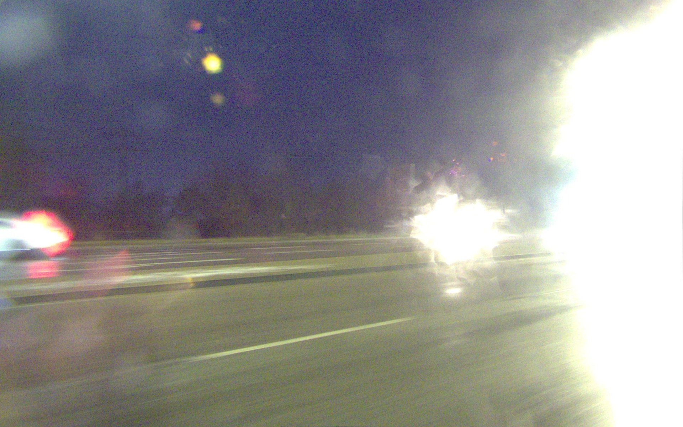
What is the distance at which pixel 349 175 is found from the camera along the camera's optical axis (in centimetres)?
4847

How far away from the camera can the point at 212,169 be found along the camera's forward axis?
35.2 m

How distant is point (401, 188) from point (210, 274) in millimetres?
25762

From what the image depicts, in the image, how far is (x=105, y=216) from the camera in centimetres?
5087

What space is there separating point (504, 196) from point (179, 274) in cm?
4986

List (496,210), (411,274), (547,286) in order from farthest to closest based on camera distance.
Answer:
(496,210) → (411,274) → (547,286)

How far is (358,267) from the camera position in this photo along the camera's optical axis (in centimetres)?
889

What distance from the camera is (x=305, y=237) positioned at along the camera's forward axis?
25203mm

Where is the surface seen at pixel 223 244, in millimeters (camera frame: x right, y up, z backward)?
(-7684, -1744, -22320)

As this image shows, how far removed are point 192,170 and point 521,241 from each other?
3106 centimetres

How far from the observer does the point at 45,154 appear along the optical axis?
27475 mm

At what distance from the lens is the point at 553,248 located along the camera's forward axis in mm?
13644

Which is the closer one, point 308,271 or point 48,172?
point 308,271

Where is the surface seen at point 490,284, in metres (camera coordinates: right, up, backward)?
(3.05, -1.36, -7.29)

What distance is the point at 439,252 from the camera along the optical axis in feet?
36.8

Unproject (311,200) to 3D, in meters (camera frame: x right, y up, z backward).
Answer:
(-3.16, 1.43, -33.39)

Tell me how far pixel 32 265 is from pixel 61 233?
1.55m

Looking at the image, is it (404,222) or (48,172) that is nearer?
(48,172)

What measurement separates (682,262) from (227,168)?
3690 centimetres

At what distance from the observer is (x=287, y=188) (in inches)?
1371

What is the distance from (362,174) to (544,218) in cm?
2596

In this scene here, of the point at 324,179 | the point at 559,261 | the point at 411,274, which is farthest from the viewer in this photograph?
the point at 324,179
